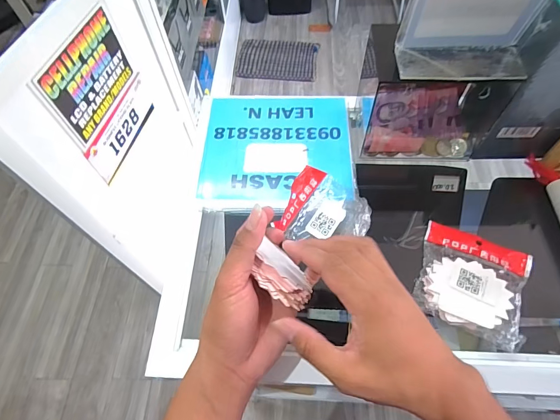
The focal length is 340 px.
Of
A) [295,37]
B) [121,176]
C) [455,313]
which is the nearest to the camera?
[455,313]

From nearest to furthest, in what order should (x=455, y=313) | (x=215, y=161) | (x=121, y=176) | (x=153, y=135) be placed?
(x=455, y=313)
(x=215, y=161)
(x=121, y=176)
(x=153, y=135)

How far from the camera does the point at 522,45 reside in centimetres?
36.0

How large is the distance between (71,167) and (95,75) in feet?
0.72

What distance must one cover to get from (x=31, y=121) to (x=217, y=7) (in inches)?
58.60

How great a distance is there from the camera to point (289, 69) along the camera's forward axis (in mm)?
2038

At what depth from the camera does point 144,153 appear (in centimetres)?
105.9

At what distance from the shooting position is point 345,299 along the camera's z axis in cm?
26.5

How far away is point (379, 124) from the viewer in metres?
0.47

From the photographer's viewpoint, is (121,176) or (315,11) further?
(315,11)

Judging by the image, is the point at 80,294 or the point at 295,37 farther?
the point at 295,37

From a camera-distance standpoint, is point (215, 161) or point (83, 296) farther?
point (83, 296)

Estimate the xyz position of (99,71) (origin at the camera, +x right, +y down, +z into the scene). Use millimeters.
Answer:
(-423, -326, 806)

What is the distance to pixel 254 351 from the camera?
0.29 meters

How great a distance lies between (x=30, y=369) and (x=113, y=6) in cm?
129.1

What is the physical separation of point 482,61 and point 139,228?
100.4cm

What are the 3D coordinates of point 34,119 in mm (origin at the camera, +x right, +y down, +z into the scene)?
(-481, -178, 673)

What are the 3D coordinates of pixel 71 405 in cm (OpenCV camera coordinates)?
(-75.8, 71.3, 124.8)

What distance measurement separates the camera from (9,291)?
144.6cm

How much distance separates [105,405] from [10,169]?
100.0 cm

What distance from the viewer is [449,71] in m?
0.36

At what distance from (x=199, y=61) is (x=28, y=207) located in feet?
3.58

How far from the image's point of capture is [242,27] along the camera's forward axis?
7.193 ft
